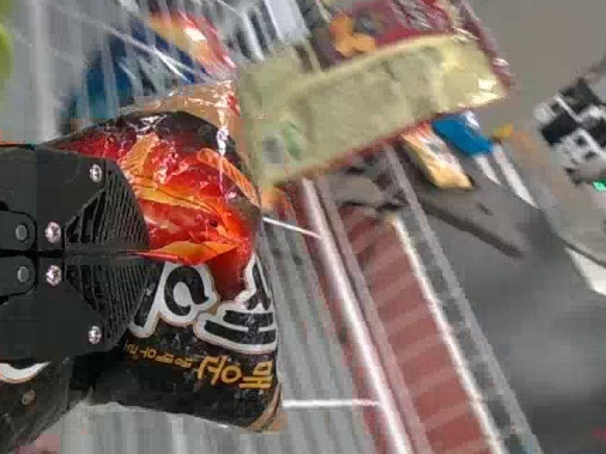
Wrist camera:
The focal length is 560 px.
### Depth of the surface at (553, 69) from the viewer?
roughly 230.4 cm

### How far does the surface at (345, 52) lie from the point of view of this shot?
roughly 45.9 cm

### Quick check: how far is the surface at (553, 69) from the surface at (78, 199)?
roughly 251.9 cm

